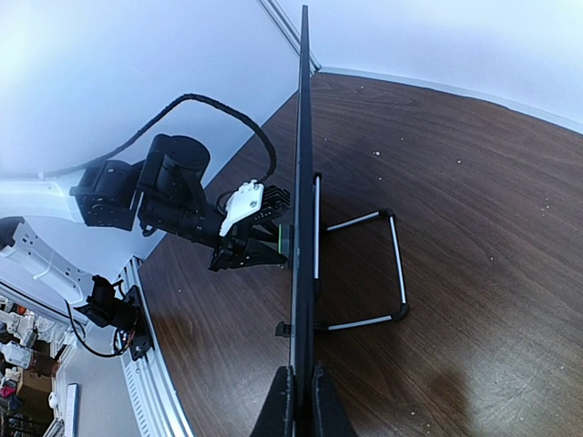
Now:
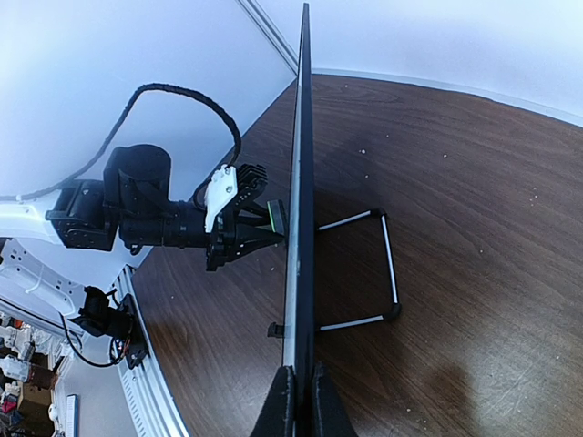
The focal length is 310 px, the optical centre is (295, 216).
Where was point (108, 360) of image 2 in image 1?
[112, 351]
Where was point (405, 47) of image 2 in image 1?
[423, 51]
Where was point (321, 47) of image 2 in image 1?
[338, 47]
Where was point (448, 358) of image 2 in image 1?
[454, 363]
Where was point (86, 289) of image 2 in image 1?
[93, 278]
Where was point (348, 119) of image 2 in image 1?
[363, 120]
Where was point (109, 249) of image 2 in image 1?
moved
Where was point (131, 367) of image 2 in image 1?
[135, 358]
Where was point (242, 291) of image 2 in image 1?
[251, 288]
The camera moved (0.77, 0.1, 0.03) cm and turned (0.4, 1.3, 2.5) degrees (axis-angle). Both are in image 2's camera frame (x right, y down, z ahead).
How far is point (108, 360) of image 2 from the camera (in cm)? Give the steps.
Match in image 1: (112, 351)
Lens distortion: too large to triangulate
Depth ~ 58.4 cm
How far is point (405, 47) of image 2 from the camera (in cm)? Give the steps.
Match in image 1: (423, 51)
Lens distortion: too large to triangulate
Depth ~ 47.0 cm
